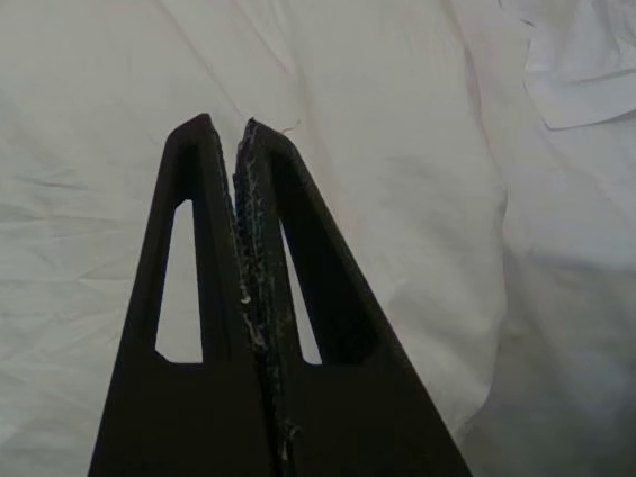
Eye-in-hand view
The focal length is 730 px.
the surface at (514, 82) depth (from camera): 0.508 meters.
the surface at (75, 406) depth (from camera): 0.320 meters.
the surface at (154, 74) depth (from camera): 0.361 meters.
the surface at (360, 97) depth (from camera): 0.390 meters.
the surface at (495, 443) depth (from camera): 0.486 meters.
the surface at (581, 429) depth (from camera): 0.482 meters.
